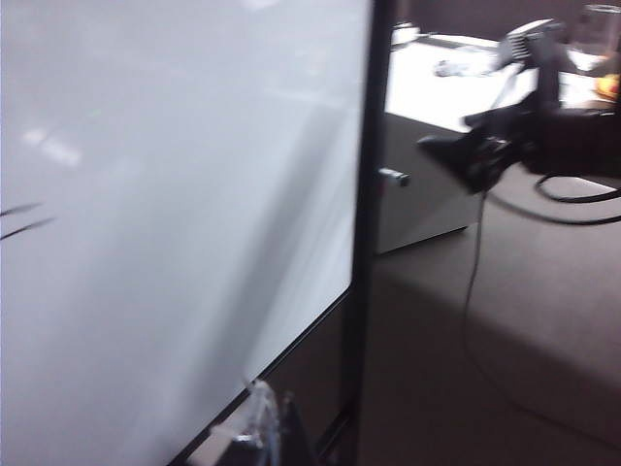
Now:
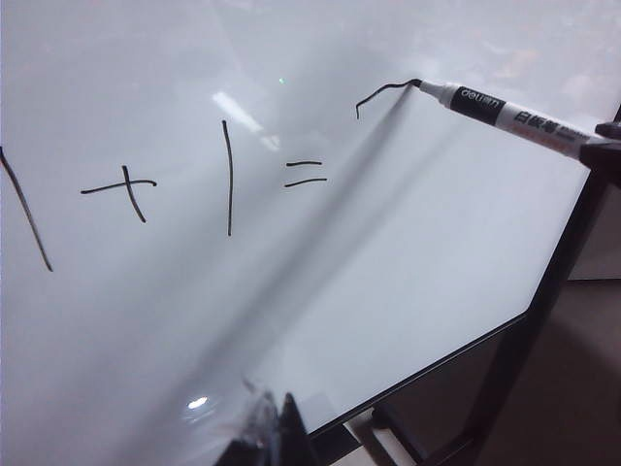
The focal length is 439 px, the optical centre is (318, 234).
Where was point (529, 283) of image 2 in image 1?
[341, 261]
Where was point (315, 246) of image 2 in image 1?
[69, 288]
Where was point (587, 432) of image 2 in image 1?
[453, 371]
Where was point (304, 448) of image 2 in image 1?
on the gripper
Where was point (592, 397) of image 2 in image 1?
[450, 340]
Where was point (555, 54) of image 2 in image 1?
[272, 58]
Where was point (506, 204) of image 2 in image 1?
[283, 198]
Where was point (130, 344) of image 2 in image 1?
out of view
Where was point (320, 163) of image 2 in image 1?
[35, 205]
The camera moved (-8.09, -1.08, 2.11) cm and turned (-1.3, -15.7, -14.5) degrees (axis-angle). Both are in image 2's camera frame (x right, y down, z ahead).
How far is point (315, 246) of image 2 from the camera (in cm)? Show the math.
Match in image 1: (69, 288)
Lens distortion: small
Without the rotation = (69, 288) rotated by (1.3, 15.7, 14.5) degrees = (205, 230)
Parallax in x = 205 - 315 = -110 px
Pixels from centre = 205 - 318 = -113 px
Depth = (focal length × move right - pixels from centre × move ahead) / parallax = (439 × (-8.09) - (-113) × 2.11) / (-110) = (-3551.51 - (-238.43)) / (-110) = -3313.08 / (-110) = 30.1 cm
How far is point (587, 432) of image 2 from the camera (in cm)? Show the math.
Match in image 1: (453, 371)
Lens distortion: small
Without the rotation = (453, 371) rotated by (1.3, 15.7, 14.5) degrees = (553, 425)
Parallax in x = 553 - 587 = -34 px
Pixels from centre = 553 - 318 = 235 px
Depth = (focal length × move right - pixels from centre × move ahead) / parallax = (439 × (-8.09) - 235 × 2.11) / (-34) = (-3551.51 - 495.85) / (-34) = -4047.36 / (-34) = 119.0 cm
